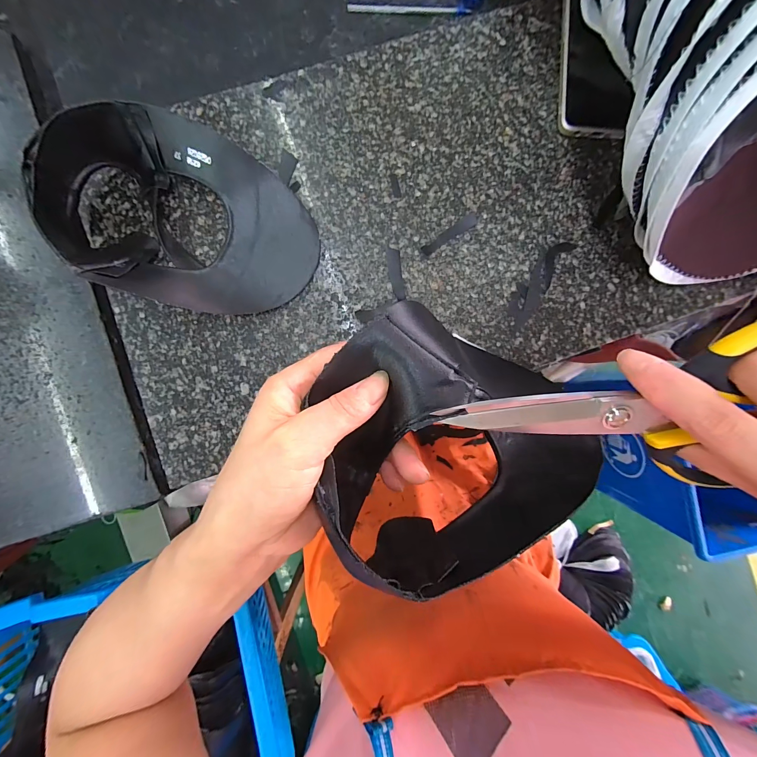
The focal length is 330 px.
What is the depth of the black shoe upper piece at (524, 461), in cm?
20.8
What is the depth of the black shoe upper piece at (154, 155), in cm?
28.5
